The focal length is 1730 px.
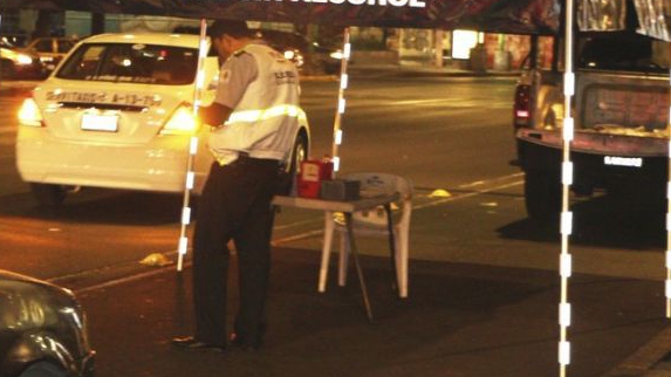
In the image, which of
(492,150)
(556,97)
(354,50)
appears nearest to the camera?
(556,97)

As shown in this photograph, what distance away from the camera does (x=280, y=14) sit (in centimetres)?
1076

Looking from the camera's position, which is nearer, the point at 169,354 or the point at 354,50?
the point at 169,354

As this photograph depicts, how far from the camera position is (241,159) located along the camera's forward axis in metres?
9.74

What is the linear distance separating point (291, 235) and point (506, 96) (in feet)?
106

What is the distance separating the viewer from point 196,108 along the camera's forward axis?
11933 mm

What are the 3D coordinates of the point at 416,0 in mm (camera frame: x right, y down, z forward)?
(482, -1125, 10371)

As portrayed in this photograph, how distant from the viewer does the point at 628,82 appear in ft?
52.9

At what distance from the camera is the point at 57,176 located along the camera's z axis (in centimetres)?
1592

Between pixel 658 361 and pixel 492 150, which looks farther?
pixel 492 150

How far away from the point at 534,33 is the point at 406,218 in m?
2.73

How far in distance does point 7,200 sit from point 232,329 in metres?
6.84

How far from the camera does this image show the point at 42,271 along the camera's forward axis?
12782 mm

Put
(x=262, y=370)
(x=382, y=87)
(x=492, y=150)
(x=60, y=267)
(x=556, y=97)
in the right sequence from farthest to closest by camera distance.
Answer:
(x=382, y=87), (x=492, y=150), (x=556, y=97), (x=60, y=267), (x=262, y=370)

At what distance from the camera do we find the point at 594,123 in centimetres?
1632

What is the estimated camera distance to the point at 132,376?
9.29 m

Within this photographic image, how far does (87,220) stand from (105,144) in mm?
792

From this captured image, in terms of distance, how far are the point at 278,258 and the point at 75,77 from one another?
3365mm

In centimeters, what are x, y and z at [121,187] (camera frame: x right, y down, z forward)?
(-194, -1, 1556)

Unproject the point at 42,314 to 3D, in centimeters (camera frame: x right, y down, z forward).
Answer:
(-106, 45, 619)

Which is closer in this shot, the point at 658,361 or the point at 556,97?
the point at 658,361

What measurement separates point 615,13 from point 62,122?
6.70 metres

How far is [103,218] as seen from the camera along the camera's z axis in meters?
16.2
